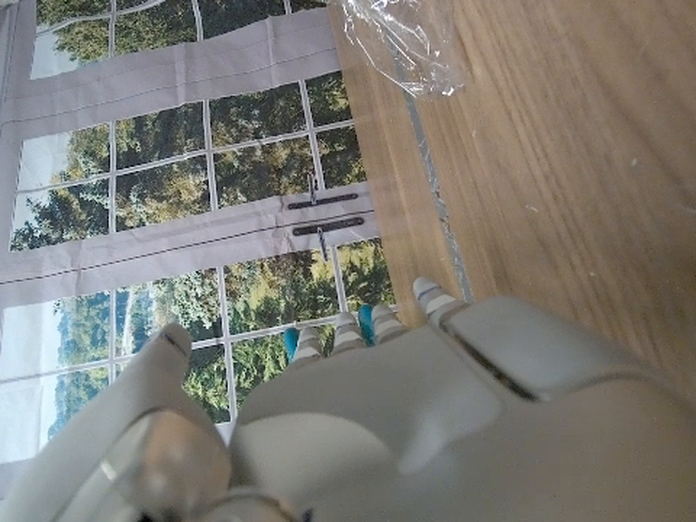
Query: How much distance separates the camera from the surface at (293, 293)? Reply in plain English.
Result: Measured from the camera, the surface at (293, 293) is 52.9 cm away.
Query: What is the depth value of the surface at (477, 187)? Reply in plain English.
Result: Seen from the camera, the surface at (477, 187) lies at a depth of 23.1 cm.
Query: Along the viewing direction, how far away is the surface at (167, 242)? Reply in plain English.
Result: The camera is separated from the surface at (167, 242) by 53.8 cm.
Query: how far between the surface at (477, 187) and the surface at (167, 242)
Reply in plain English.
Result: A straight line from the surface at (477, 187) to the surface at (167, 242) would be 51.2 cm long.
Query: Estimate the distance between the camera and the surface at (547, 219). Reply in plain English.
Result: The estimated depth of the surface at (547, 219) from the camera is 17.5 cm.
Query: What's the distance from my viewpoint to the surface at (431, 268)? Reply in plain English.
Result: The surface at (431, 268) appears at a camera distance of 34.8 cm.
Query: What depth does the camera see the surface at (603, 235) at? Reply in plain English.
Result: The surface at (603, 235) lies at roughly 14.6 cm from the camera.
Query: What's the straight distance from the surface at (100, 354) over to the surface at (547, 219)? Reply in plain English.
Result: distance from the surface at (100, 354) to the surface at (547, 219) is roughly 61.6 cm
